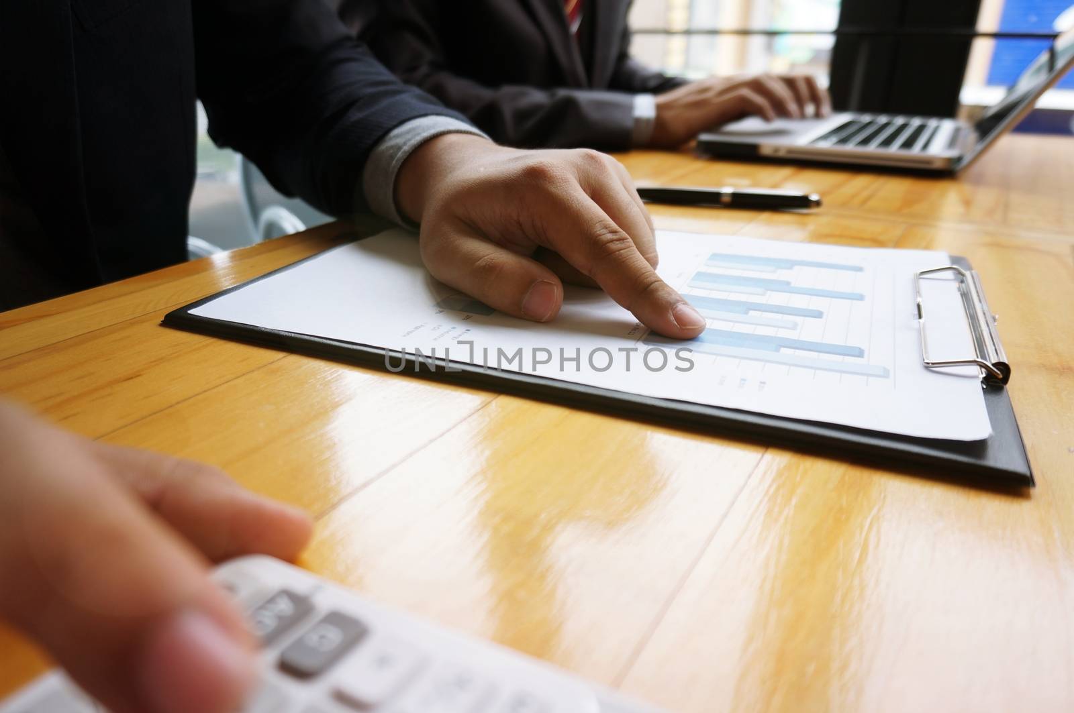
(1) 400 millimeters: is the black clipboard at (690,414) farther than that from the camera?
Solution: No
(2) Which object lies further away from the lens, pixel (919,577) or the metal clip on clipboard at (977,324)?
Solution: metal clip on clipboard at (977,324)
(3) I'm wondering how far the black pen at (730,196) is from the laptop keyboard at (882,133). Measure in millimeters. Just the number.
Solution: 288
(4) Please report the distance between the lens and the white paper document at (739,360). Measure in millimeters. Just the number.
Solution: 332
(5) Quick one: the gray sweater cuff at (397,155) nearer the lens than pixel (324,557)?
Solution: No
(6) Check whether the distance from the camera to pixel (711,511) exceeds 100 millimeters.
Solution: Yes
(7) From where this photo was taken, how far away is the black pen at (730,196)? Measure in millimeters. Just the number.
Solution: 551
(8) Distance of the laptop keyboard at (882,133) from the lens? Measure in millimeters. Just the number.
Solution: 764
